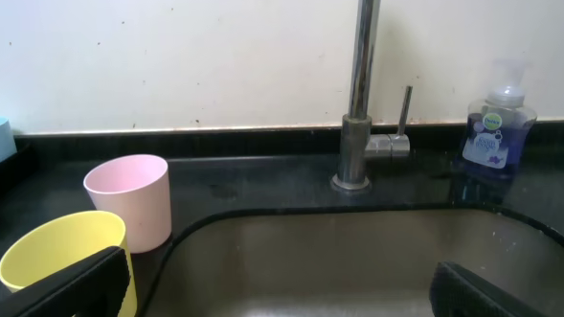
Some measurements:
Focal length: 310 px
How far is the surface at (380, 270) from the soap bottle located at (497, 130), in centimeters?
23.9 centimeters
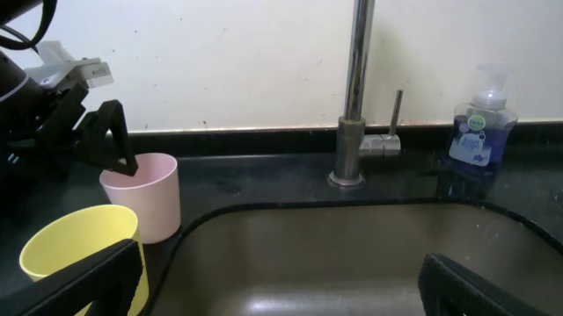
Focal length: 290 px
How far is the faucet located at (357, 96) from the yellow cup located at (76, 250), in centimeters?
33.5 centimeters
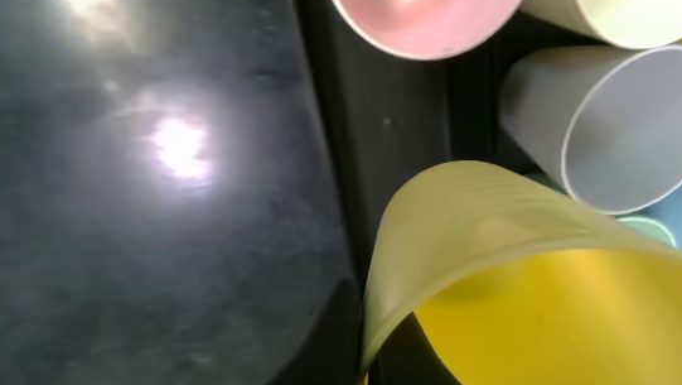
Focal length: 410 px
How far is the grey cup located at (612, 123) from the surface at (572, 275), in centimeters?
11.6 centimeters
